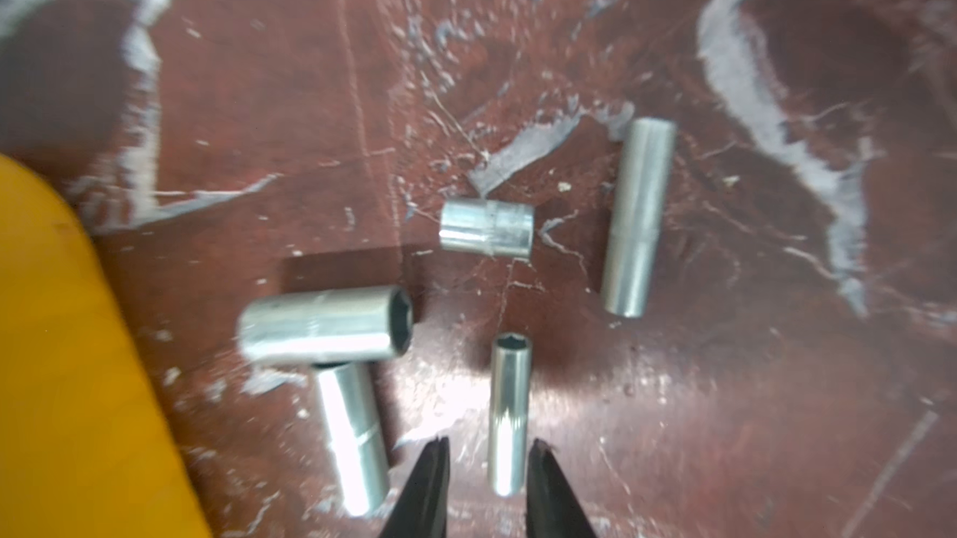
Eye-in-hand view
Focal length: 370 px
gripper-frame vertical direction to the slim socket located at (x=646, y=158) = up
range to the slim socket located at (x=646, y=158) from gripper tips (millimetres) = 82
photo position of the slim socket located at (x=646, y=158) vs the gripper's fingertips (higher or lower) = higher
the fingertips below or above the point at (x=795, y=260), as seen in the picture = below
